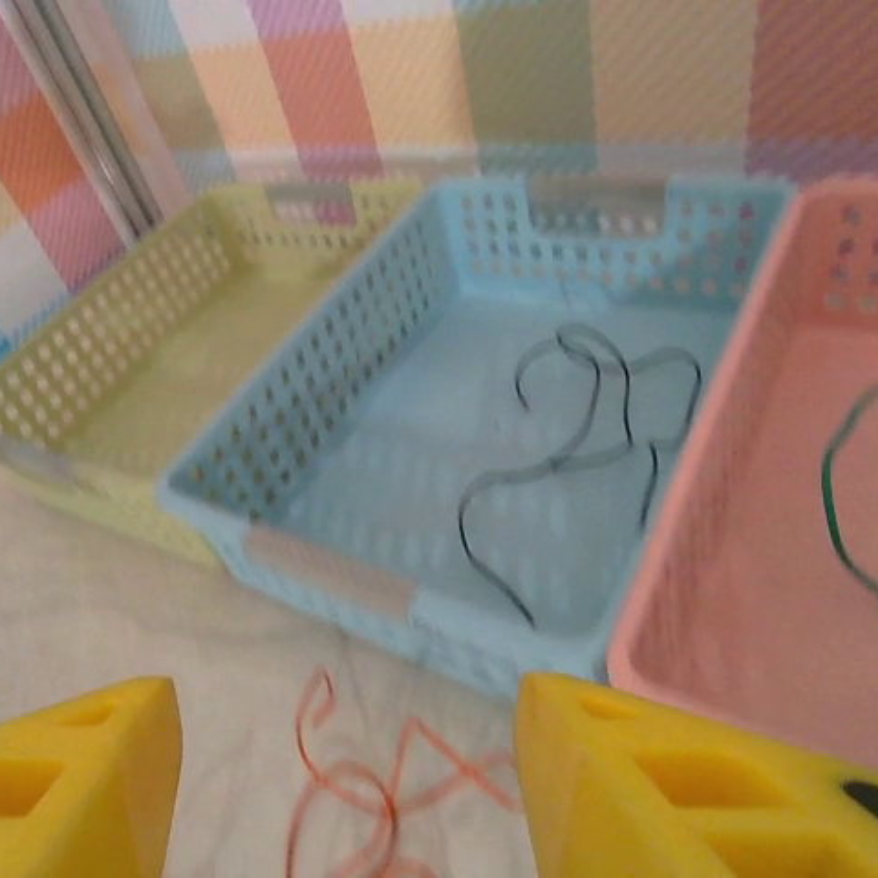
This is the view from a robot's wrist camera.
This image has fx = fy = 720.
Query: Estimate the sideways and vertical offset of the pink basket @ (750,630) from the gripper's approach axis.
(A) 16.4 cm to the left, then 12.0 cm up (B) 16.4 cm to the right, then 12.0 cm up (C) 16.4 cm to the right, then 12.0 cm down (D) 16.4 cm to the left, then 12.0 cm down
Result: (C)
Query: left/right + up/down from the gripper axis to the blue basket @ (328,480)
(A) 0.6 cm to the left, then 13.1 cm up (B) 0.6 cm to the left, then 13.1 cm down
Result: (B)
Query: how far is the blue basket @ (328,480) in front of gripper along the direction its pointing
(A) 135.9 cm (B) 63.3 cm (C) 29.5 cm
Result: (C)
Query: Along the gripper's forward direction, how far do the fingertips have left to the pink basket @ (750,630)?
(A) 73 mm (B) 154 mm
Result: (B)
